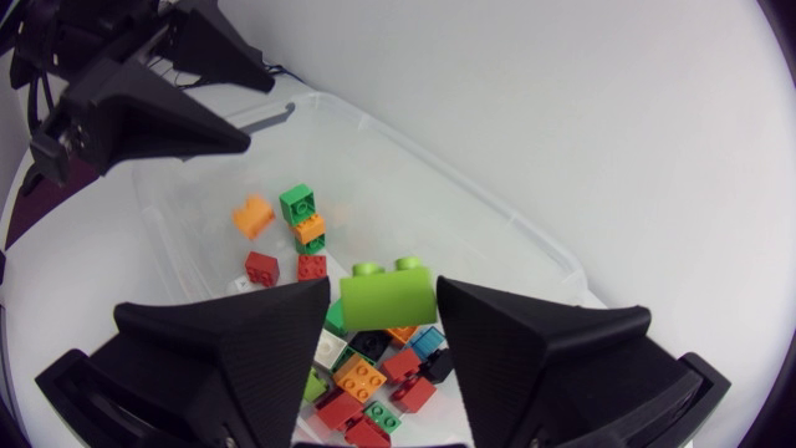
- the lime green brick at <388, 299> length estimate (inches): 1.3
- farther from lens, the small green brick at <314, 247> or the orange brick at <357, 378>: small green brick
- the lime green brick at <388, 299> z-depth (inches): 3.8
